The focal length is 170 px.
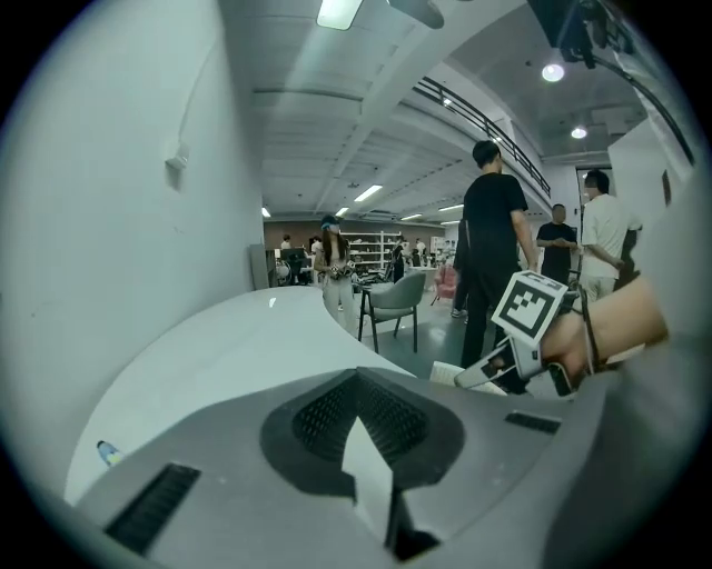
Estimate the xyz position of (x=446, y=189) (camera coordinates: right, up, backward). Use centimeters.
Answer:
(240.8, 255.2, -371.0)

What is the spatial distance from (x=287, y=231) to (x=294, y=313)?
4.982 m

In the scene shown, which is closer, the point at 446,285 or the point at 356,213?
the point at 446,285

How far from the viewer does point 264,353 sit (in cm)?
31.8

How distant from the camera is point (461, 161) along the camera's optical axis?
7.590 ft

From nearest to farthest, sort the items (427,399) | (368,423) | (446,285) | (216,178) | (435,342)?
(427,399)
(368,423)
(216,178)
(435,342)
(446,285)

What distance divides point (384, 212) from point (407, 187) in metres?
1.116

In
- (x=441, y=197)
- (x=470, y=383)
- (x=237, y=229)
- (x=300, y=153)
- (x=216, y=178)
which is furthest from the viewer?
(x=441, y=197)

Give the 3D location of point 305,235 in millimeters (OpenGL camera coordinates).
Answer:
(-1501, 1584, -4901)

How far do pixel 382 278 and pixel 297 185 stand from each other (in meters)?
3.402

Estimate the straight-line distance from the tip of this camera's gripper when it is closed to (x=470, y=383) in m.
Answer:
0.213

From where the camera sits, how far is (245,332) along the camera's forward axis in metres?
0.399

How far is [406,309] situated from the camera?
1372mm

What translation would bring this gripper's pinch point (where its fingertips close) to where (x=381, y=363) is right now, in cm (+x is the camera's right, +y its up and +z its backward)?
(4.2, -9.2, -18.7)

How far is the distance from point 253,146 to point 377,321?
6.998ft

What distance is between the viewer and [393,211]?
4.710m

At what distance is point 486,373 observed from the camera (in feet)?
0.591

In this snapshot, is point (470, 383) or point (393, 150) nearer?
point (470, 383)

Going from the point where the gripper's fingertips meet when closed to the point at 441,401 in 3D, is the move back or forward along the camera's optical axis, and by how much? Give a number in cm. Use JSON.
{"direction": "back", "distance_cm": 5.1}

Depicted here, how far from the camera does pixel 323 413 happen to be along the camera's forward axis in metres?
0.071

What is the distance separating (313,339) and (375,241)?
4.798 metres

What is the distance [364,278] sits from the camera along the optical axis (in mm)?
5065

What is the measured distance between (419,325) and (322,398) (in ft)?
7.404

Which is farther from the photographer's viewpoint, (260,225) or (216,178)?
(260,225)

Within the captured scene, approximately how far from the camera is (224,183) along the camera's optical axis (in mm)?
778

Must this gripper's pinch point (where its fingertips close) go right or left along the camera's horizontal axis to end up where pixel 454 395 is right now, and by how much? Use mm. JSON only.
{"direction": "right", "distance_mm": 37}

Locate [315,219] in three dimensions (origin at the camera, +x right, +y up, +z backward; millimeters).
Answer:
(-1195, 2061, -4857)
